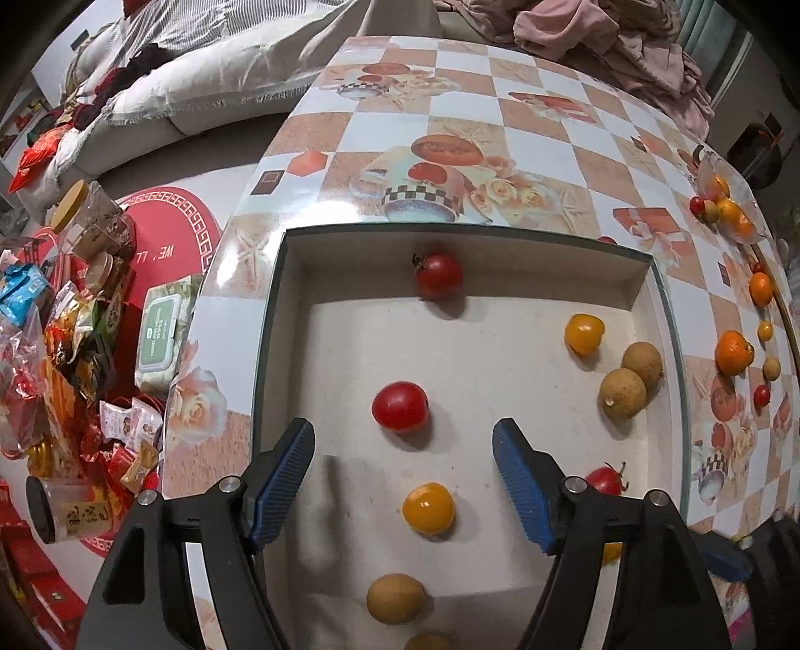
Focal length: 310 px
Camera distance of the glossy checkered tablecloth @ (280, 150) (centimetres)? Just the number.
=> 20
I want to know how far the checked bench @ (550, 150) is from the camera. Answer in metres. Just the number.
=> 0.20
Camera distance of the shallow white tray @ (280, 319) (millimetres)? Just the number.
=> 133
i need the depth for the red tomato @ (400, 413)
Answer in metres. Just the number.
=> 0.12
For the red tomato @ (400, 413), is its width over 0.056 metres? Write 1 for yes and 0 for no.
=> 0
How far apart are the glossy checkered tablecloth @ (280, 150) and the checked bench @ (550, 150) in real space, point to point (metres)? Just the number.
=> 0.22
